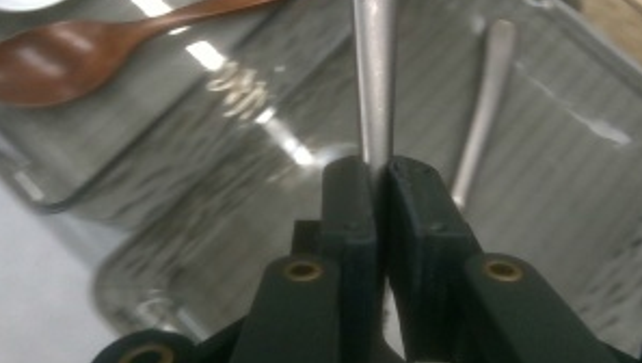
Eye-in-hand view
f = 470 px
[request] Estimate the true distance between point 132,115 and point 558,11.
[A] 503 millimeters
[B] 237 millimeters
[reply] [B] 237 millimeters
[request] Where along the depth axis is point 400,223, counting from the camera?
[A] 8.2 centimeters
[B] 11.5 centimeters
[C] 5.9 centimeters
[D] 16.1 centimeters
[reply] [A] 8.2 centimeters
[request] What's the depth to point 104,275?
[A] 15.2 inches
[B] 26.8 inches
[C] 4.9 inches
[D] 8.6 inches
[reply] [D] 8.6 inches
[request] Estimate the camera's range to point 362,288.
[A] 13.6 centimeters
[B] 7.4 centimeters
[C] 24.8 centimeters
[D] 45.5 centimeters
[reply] [B] 7.4 centimeters
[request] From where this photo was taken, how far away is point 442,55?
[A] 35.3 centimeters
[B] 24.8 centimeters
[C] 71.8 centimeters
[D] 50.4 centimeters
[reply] [B] 24.8 centimeters
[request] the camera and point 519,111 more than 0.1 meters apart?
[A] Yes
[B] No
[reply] [A] Yes
